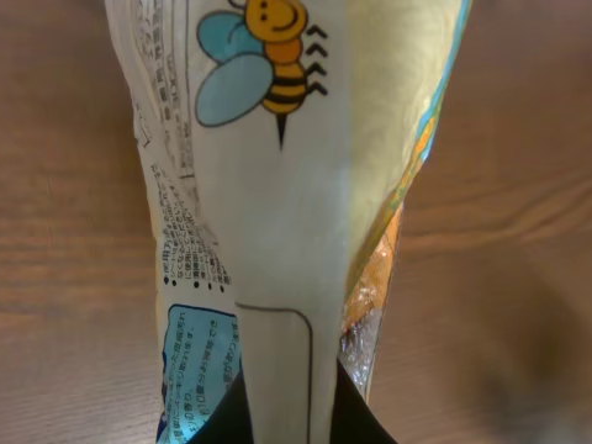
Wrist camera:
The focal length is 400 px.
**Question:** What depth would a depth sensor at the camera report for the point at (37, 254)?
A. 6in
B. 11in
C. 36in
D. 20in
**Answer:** B.

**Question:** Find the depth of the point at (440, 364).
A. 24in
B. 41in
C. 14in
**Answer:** C.

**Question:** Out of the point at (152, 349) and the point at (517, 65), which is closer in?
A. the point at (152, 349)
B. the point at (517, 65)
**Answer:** A.

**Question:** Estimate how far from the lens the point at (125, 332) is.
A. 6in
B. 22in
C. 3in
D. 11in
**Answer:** D.

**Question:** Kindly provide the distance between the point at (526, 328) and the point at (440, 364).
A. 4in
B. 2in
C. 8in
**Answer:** A.

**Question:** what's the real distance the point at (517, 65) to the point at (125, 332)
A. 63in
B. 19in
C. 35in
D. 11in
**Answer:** B.

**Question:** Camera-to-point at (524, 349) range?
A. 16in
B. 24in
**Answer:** A.

